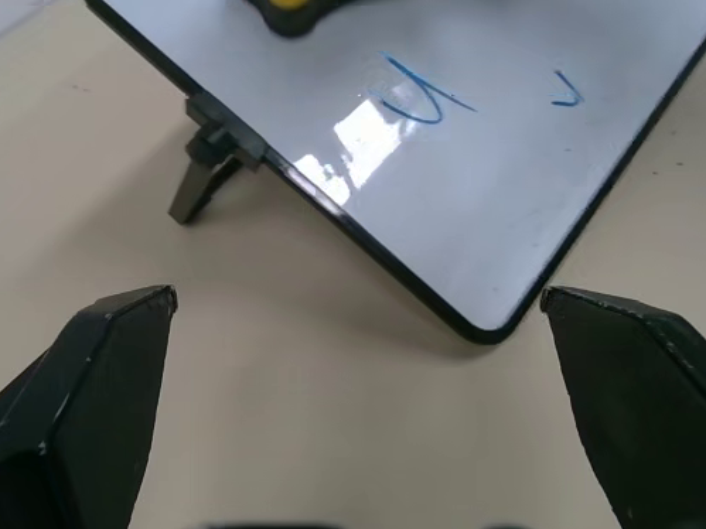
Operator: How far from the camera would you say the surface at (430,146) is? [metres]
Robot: Roughly 0.208 metres.
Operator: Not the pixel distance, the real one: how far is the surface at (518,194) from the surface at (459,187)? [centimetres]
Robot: Roughly 2.4 centimetres.
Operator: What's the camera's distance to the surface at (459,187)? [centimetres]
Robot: Roughly 20.6 centimetres.
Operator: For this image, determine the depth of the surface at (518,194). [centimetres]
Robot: Roughly 21.2 centimetres.
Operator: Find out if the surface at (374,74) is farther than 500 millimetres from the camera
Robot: No.
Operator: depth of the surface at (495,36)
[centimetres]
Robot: Roughly 23.0 centimetres.
